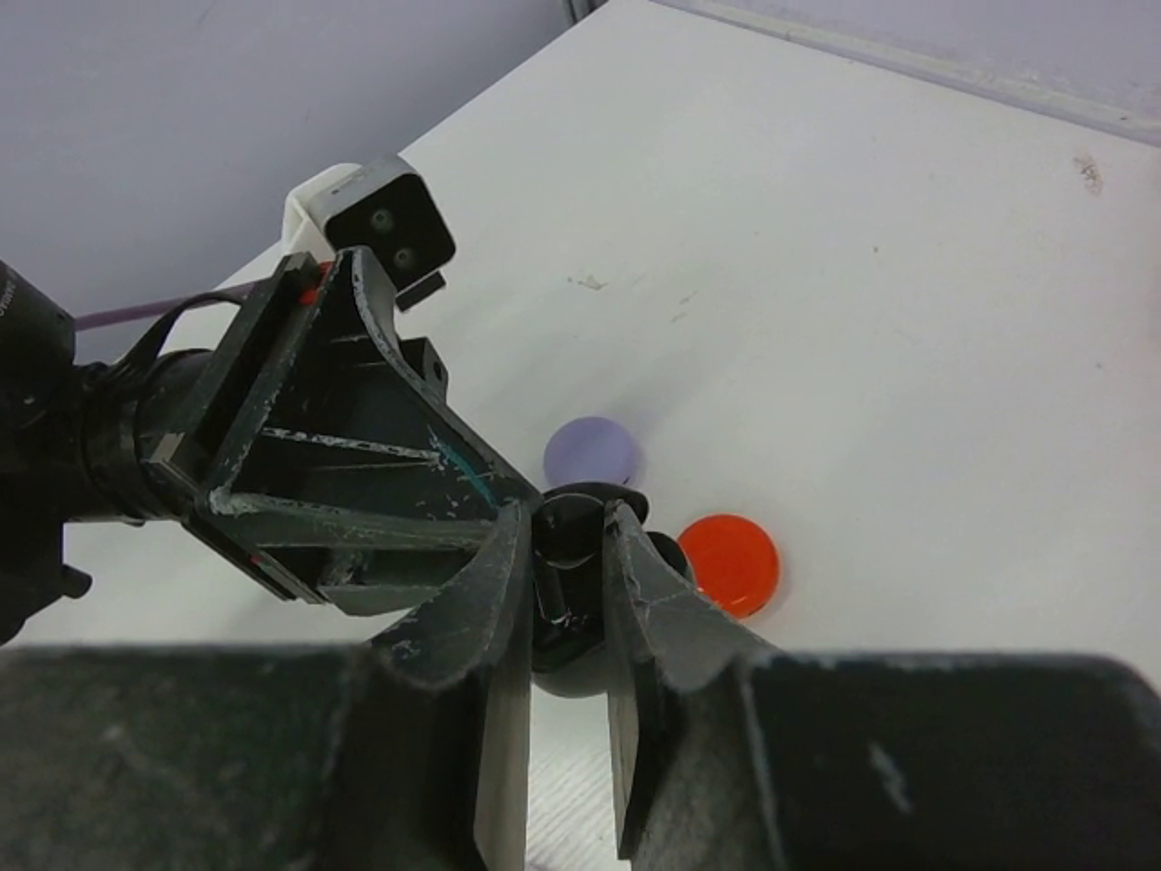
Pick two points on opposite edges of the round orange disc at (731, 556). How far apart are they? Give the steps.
Real size ≈ 4.6 cm
Opposite edges: (715, 517), (755, 610)
Apparent size = √((755 - 715)² + (610 - 517)²) = 101 px
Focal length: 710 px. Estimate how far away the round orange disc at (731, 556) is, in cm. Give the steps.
Depth = focal length × real size / apparent size = 710 × 4.6 / 101 = 32.3 cm
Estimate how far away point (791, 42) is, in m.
0.543
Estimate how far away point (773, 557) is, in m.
0.313
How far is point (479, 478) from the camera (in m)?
0.174
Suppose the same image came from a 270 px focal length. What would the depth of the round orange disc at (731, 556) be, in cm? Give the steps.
Depth = focal length × real size / apparent size = 270 × 4.6 / 101 = 12.3 cm
